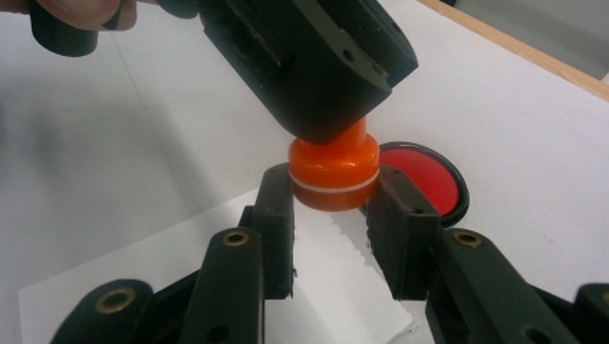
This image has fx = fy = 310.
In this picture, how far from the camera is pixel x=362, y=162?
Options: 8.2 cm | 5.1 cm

8.2 cm

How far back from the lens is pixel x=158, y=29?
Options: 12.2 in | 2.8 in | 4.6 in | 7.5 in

12.2 in

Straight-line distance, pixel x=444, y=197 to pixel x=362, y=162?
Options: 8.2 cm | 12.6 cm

12.6 cm

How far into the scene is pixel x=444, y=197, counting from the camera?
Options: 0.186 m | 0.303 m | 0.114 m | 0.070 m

0.186 m

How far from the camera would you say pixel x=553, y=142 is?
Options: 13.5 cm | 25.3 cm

25.3 cm

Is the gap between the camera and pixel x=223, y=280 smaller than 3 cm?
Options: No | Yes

No

